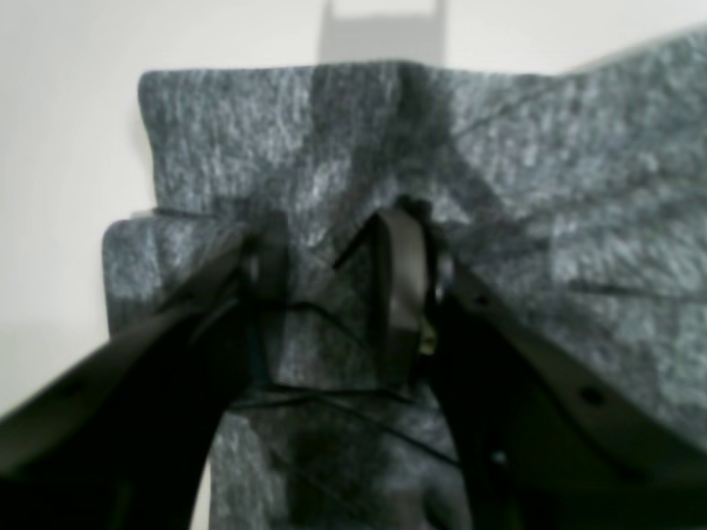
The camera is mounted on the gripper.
direct distance point (x=326, y=391)–point (x=537, y=185) (mm): 84
depth reading for point (x=536, y=152) (mm): 112
camera-to-point (x=91, y=105) distance (mm): 123
point (x=326, y=391) observed depth (mm): 117
distance camera to point (x=347, y=78) (mm): 113
